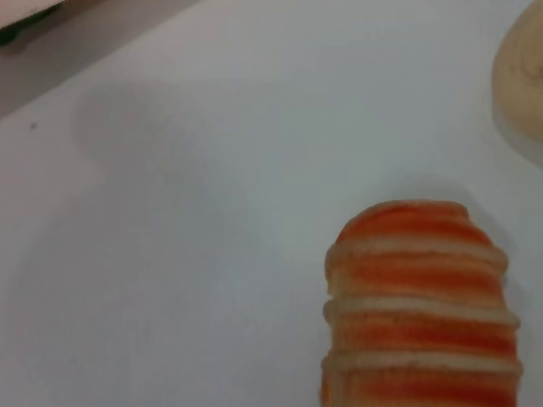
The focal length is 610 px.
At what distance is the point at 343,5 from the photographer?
27.1 centimetres

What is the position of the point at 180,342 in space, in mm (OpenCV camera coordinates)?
(-34, 52, 230)

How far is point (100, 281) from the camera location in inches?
9.53

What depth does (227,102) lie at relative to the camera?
262mm

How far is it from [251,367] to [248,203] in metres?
0.063

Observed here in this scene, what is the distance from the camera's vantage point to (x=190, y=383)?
0.737ft

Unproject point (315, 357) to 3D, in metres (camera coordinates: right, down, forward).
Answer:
(0.016, 0.056, 0.222)

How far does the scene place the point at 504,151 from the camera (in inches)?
9.40

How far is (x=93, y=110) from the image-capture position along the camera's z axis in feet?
0.883

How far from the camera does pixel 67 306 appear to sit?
241mm

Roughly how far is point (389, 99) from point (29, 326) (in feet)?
0.549

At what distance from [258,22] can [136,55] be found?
0.183ft

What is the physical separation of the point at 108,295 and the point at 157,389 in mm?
41

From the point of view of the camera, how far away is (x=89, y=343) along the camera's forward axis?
23.4 cm

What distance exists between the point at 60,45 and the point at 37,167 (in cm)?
6.0

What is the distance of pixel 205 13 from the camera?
279 mm

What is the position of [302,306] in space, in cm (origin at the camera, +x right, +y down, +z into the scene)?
(1.2, 3.8, 22.9)

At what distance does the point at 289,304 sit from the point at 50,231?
10.2 cm
